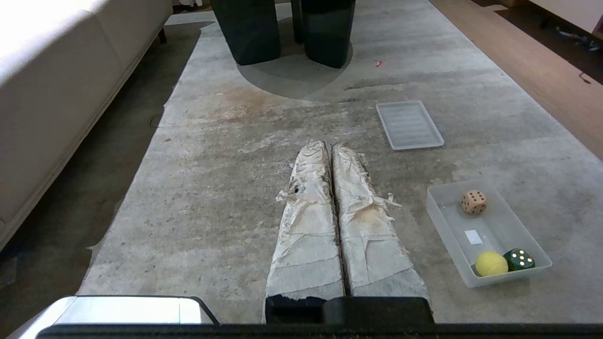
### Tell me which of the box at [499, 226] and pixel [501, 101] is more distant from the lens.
pixel [501, 101]

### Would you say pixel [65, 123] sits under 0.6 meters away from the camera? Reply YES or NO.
NO

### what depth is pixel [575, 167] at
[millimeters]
934

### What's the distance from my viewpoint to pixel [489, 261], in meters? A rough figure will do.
0.69

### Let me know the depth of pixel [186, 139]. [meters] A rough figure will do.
1.19

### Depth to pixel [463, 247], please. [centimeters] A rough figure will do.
78

